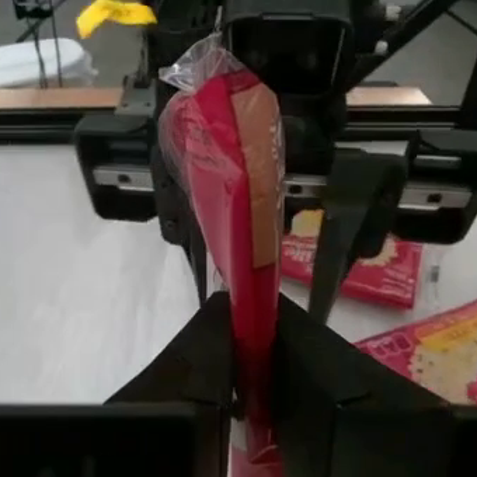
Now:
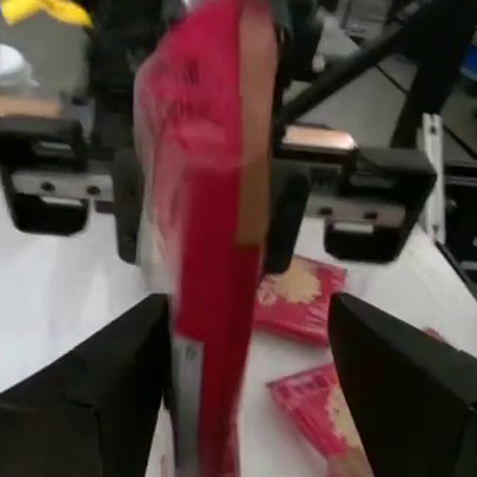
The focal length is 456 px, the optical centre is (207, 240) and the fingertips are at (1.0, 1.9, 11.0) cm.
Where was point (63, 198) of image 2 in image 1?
[139, 186]
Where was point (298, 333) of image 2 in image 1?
[374, 295]
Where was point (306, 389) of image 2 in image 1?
[387, 350]
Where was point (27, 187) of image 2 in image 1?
[106, 179]
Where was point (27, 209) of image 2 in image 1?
[106, 197]
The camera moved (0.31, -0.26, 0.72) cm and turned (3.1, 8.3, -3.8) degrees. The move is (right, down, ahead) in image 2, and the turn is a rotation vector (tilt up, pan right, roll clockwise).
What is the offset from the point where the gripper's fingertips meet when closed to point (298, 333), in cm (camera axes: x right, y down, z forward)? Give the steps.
Match in image 1: (374, 295)
Lens distortion: small
With the camera's turn undone = (374, 295) rotated by (-3.1, -8.3, 3.8) degrees = (299, 326)
Shift in y = 326 - 333 = -7 px, too small to triangulate
Depth by eye ≈ 35.4 cm
Right of the camera = (x - centre x) · depth / focal length = (298 - 207) · 35.4 / 456 = 7.1 cm
Down from the camera = (y - centre y) · depth / focal length = (333 - 240) · 35.4 / 456 = 7.2 cm
Offset = (right, down, depth) - fingertips = (7.1, 7.2, 35.4) - (1.0, 1.9, 11.0) = (6.1, 5.3, 24.4) cm
Is that point where the fingertips would close? no
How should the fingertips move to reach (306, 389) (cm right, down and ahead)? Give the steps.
Match in image 1: (387, 350)
Lens distortion: small
With the camera's turn undone = (387, 350) rotated by (-3.1, -8.3, 3.8) degrees = (308, 380)
Shift in y = 380 - 389 = -9 px, too small to triangulate
Depth by eye ≈ 30.7 cm
Right of the camera = (x - centre x) · depth / focal length = (306 - 207) · 30.7 / 456 = 6.7 cm
Down from the camera = (y - centre y) · depth / focal length = (389 - 240) · 30.7 / 456 = 10.0 cm
Offset = (right, down, depth) - fingertips = (6.7, 10.0, 30.7) - (1.0, 1.9, 11.0) = (5.7, 8.1, 19.7) cm
Is that point where the fingertips would close? no
